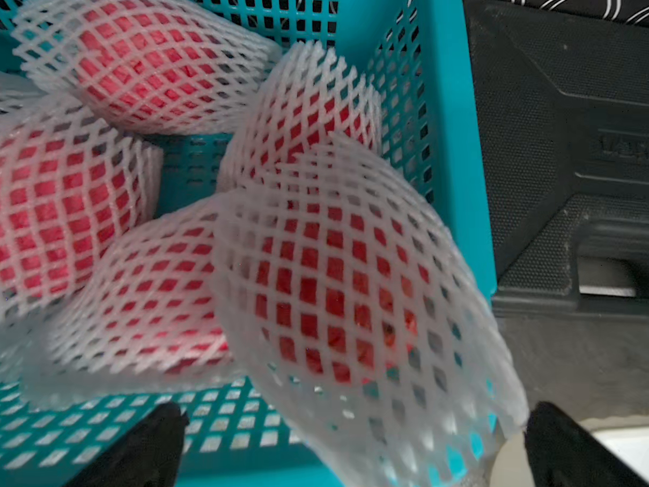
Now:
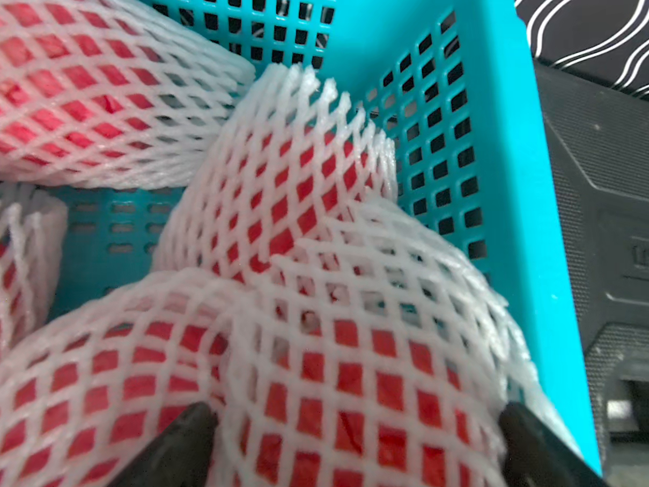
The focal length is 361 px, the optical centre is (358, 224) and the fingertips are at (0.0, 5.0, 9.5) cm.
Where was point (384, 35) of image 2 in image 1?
[373, 16]
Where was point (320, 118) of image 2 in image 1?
[324, 74]
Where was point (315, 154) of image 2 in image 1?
[320, 97]
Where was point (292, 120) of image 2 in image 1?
[305, 76]
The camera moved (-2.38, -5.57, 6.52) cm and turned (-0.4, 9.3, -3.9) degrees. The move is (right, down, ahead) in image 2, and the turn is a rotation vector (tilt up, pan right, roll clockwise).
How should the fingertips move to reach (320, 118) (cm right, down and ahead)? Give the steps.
Same point in image 1: (324, 74)
Lens distortion: small, but non-square pixels can throw off triangulation
Estimated depth: about 12.8 cm
Right of the camera: about -1.4 cm
Down from the camera: about -3.5 cm
Offset = (right, down, depth) - fingertips = (-1.4, -3.5, 12.8) - (0.0, 5.0, 9.5) = (-1.4, -8.5, 3.3) cm
Between the fingers? no
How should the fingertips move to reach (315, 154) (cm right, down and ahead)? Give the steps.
Same point in image 1: (320, 97)
Lens distortion: small, but non-square pixels can throw off triangulation
Estimated depth: about 12.4 cm
Right of the camera: about -1.5 cm
Down from the camera: about -2.2 cm
Offset = (right, down, depth) - fingertips = (-1.5, -2.2, 12.4) - (0.0, 5.0, 9.5) = (-1.5, -7.2, 2.9) cm
Between the fingers? no
